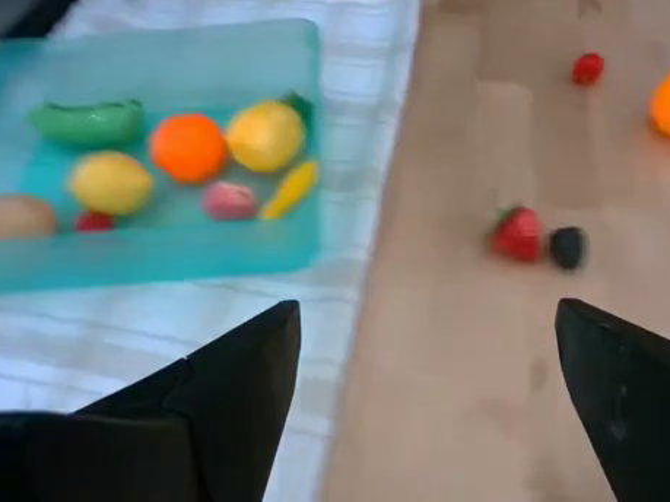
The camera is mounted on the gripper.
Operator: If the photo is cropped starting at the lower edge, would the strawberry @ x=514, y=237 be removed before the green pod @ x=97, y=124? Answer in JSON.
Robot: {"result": "yes"}
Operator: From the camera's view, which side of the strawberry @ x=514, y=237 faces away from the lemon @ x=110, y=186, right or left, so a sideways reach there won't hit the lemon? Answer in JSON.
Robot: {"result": "right"}
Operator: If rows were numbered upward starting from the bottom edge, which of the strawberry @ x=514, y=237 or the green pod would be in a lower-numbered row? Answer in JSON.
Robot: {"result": "the strawberry"}
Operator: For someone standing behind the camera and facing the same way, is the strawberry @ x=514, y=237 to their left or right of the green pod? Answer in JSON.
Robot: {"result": "right"}
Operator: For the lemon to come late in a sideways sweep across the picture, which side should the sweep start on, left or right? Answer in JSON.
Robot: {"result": "right"}
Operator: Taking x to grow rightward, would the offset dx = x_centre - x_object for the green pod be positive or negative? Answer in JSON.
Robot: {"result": "positive"}
